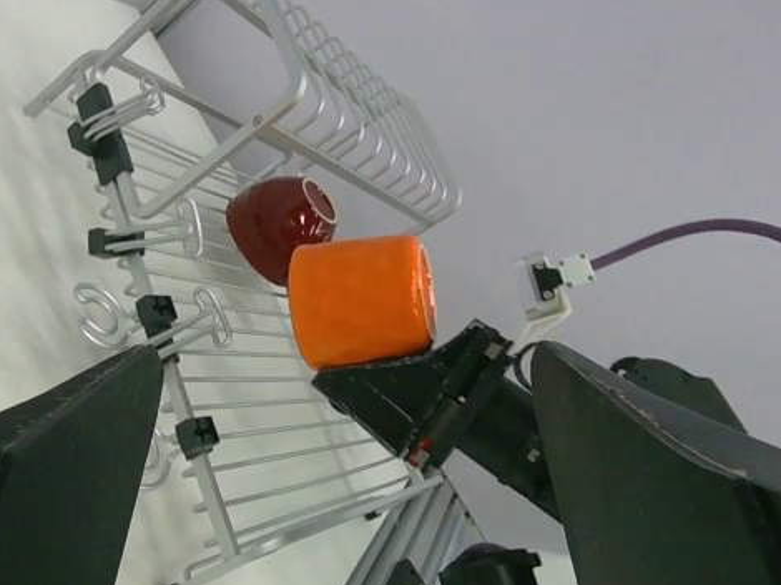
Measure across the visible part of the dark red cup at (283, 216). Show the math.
Actual size ≈ 10.1 cm
Edge pixels: (245, 255), (315, 185)
Apparent size = √((315 − 245)² + (255 − 185)²) = 99 px
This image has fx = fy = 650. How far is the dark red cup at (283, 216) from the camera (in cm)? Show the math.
Distance from the camera = focal length × actual size ÷ apparent size = 650 × 10.1 ÷ 99 = 66.3 cm
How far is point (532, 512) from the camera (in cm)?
82.7
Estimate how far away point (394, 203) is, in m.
0.603
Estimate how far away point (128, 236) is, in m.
0.470
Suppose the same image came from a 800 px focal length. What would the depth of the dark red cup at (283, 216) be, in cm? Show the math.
Distance from the camera = focal length × actual size ÷ apparent size = 800 × 10.1 ÷ 99 = 81.6 cm
